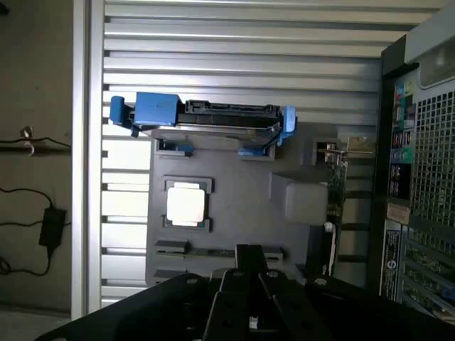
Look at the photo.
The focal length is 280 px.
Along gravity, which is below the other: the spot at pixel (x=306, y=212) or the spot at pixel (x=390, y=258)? The spot at pixel (x=390, y=258)
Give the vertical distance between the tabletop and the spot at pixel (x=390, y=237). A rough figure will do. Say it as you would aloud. Two centimetres
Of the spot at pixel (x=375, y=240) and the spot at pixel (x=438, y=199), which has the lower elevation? The spot at pixel (x=375, y=240)
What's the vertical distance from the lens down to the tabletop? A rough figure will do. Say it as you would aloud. Thirty-four centimetres
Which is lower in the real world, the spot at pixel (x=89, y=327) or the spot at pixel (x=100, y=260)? The spot at pixel (x=100, y=260)
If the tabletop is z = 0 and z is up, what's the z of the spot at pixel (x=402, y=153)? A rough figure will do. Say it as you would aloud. Four centimetres
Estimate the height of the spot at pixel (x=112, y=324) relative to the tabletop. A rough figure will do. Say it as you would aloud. Twenty-six centimetres
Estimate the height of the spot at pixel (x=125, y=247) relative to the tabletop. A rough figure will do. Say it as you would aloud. Zero centimetres
